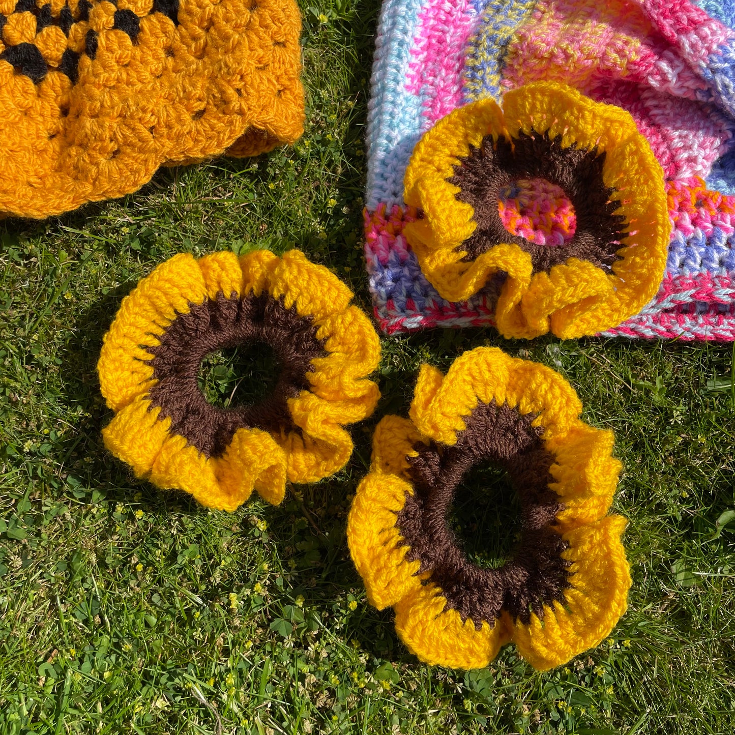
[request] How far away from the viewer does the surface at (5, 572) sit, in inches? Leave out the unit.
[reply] 14.9
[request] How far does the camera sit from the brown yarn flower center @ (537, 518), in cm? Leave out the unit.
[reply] 35.6
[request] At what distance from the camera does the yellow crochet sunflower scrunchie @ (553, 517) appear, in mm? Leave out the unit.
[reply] 356
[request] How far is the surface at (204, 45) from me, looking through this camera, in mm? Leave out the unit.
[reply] 362
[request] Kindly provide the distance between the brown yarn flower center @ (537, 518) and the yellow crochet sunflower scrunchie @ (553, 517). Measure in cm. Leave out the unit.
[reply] 0.6
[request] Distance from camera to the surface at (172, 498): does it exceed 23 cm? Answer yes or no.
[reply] Yes.
